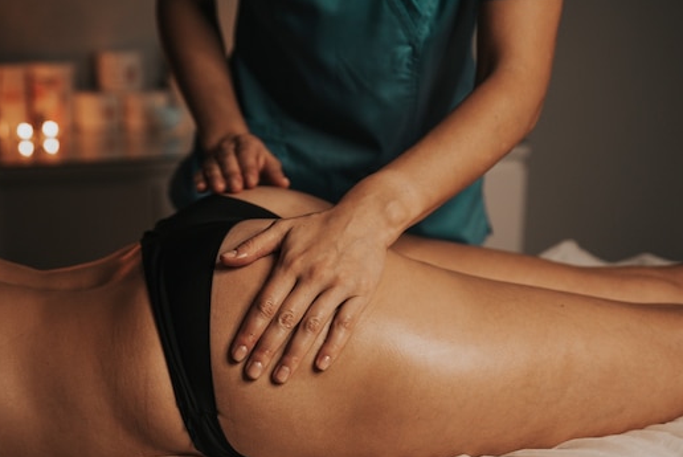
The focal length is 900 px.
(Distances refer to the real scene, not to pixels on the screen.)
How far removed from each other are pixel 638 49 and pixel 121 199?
5.87 ft

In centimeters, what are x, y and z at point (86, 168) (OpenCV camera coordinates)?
(-67, -16, 232)

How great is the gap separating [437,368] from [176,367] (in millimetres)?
283

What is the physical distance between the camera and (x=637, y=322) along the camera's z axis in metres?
1.10

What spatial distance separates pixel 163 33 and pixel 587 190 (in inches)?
76.0

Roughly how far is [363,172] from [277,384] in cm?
63

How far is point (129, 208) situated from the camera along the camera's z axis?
2.38 m

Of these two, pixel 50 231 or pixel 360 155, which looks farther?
pixel 50 231

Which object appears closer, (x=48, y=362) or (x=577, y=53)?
(x=48, y=362)

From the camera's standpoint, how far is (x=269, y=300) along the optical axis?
3.12 feet

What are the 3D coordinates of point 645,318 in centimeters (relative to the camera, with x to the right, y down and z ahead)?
(37, 11, 111)

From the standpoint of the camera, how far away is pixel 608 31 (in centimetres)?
298

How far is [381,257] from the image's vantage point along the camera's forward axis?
39.3 inches

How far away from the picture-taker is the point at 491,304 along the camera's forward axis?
1.04 meters

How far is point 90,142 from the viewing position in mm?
2548

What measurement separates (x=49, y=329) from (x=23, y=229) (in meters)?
1.41

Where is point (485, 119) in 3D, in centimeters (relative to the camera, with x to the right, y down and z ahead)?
(19, -14, 119)

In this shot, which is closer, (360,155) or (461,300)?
(461,300)

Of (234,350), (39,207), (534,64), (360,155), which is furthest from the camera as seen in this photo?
(39,207)

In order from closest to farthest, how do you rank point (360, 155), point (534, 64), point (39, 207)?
1. point (534, 64)
2. point (360, 155)
3. point (39, 207)

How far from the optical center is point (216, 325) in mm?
968

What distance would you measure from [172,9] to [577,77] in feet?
5.88

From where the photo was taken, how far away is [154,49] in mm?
2832
